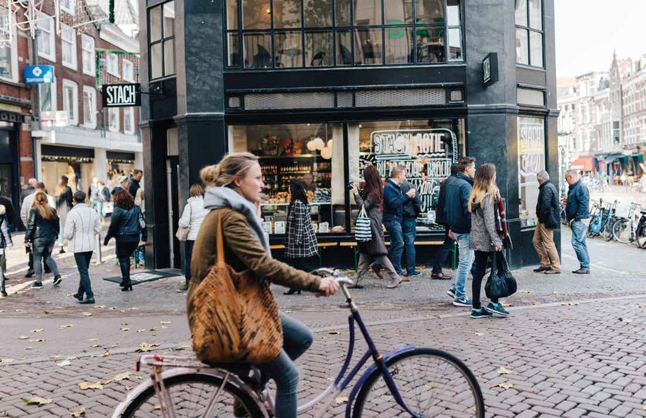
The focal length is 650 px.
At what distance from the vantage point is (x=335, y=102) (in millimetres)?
12008

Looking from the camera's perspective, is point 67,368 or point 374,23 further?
point 374,23

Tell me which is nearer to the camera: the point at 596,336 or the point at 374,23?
the point at 596,336

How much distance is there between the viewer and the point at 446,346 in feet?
21.1

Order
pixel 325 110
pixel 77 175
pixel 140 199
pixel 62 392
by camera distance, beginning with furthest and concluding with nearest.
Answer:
1. pixel 77 175
2. pixel 140 199
3. pixel 325 110
4. pixel 62 392

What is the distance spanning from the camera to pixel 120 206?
34.5 ft

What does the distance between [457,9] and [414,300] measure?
5897 mm

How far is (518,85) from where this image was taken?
12250 millimetres

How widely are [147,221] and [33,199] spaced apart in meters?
2.23

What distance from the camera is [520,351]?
6227 millimetres

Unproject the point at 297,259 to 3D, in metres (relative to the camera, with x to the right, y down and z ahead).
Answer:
(-0.40, 0.79, 10.16)

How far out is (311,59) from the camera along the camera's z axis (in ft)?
39.7

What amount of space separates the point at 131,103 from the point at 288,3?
3.60 meters

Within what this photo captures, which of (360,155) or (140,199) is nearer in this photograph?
(360,155)

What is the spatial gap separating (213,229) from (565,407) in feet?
9.96

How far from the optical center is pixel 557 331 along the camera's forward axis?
7012mm

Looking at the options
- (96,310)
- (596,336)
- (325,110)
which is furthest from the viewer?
(325,110)

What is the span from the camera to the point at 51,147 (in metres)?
28.3

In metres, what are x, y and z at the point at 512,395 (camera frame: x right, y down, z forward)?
(1.45, 1.42, 4.95)

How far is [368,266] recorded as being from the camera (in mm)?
10523

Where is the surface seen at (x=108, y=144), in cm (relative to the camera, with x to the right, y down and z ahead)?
(-1134, -342, 3428)

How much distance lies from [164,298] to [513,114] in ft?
23.1

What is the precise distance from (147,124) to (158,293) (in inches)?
166
